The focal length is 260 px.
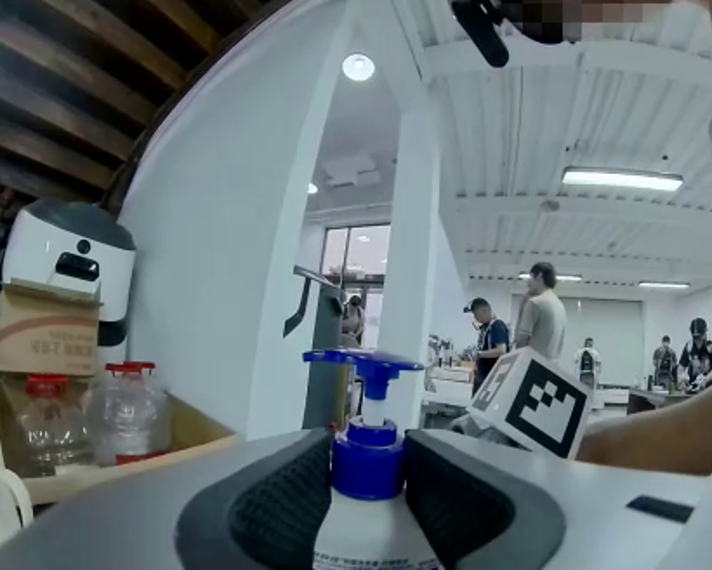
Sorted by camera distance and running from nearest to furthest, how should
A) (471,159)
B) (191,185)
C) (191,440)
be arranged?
1. (191,440)
2. (191,185)
3. (471,159)

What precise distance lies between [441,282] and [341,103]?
125.14 inches

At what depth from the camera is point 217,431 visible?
0.616m

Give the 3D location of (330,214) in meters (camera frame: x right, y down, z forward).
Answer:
(-0.462, -1.292, 4.738)

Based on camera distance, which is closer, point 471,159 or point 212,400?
point 212,400

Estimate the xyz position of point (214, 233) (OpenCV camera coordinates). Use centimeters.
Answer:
(-48.0, -17.9, 83.4)

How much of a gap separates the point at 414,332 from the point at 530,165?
7.454 feet

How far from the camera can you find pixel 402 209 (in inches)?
60.34

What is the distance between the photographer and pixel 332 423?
129.3 cm

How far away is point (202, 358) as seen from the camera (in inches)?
28.24

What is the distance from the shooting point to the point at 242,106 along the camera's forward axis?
3.353 ft

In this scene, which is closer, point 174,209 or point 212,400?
point 212,400

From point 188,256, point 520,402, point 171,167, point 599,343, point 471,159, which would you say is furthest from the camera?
point 599,343

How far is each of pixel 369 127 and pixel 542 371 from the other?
10.902ft

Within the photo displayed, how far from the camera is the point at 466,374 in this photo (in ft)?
8.503

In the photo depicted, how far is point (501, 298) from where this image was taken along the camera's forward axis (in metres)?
4.142

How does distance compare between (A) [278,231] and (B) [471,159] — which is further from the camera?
(B) [471,159]

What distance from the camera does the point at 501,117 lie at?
1.807m

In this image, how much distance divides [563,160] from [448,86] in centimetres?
139.9

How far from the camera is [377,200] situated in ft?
13.960

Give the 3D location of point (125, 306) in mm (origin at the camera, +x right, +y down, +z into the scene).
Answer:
(-951, 74, 888)

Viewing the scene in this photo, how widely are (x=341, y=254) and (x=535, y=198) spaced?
3.252 metres

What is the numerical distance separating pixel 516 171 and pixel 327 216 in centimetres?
324.5
